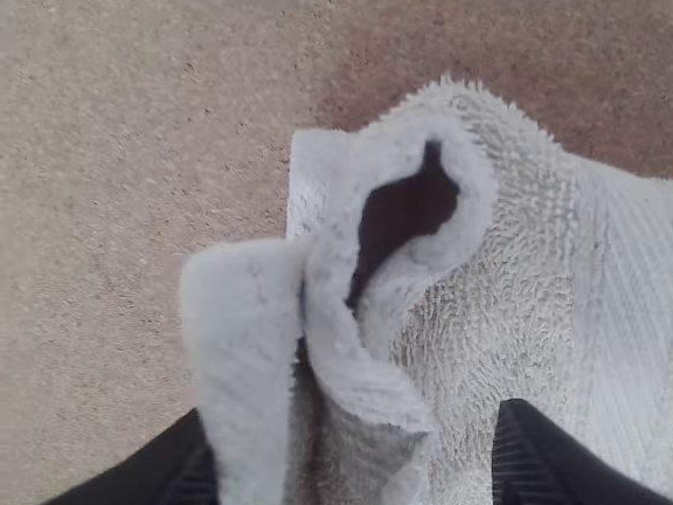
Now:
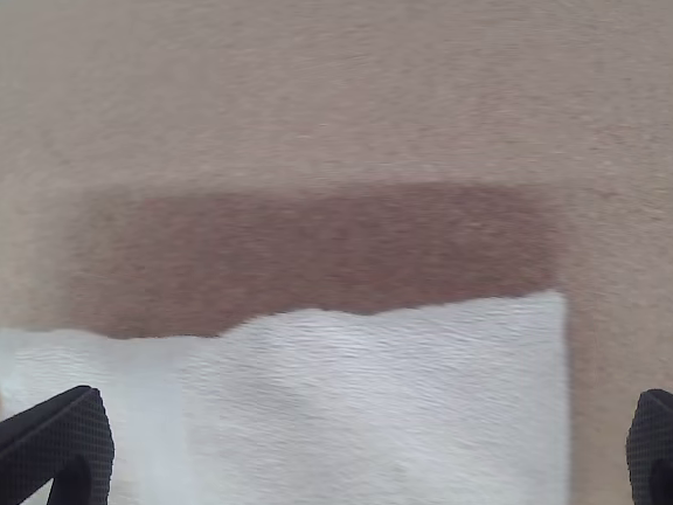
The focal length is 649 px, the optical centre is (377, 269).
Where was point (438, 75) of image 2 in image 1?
out of view
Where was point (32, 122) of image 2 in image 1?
out of view
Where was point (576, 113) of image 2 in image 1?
out of view
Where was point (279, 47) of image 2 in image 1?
out of view
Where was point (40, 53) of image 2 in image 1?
out of view
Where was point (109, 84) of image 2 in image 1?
out of view
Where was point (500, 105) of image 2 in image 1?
out of view
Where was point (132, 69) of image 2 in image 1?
out of view
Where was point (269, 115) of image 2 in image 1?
out of view
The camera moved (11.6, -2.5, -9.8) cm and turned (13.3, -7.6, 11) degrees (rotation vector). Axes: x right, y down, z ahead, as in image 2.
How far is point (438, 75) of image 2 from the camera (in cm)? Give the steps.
In image 1: out of view, so can't triangulate
Depth by eye: about 25.2 cm
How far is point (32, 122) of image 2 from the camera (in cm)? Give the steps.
In image 1: out of view, so can't triangulate
Depth by eye: about 26.9 cm
